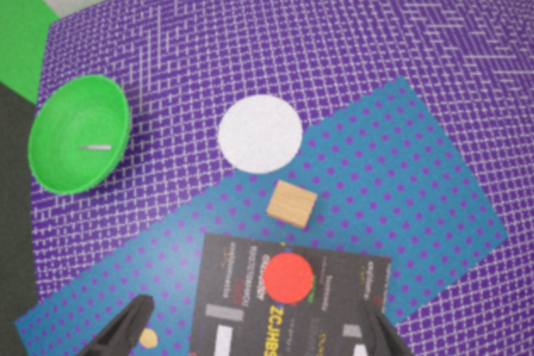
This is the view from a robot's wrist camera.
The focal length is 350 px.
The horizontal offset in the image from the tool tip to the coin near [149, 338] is 132 millimetres left.
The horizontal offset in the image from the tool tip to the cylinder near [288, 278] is 13 millimetres right.
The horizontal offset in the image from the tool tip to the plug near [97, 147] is 206 millimetres left.
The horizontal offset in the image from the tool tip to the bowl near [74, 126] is 251 millimetres left.
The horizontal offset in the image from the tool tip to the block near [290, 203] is 16 millimetres right.
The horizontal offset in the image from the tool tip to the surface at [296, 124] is 22 millimetres right.
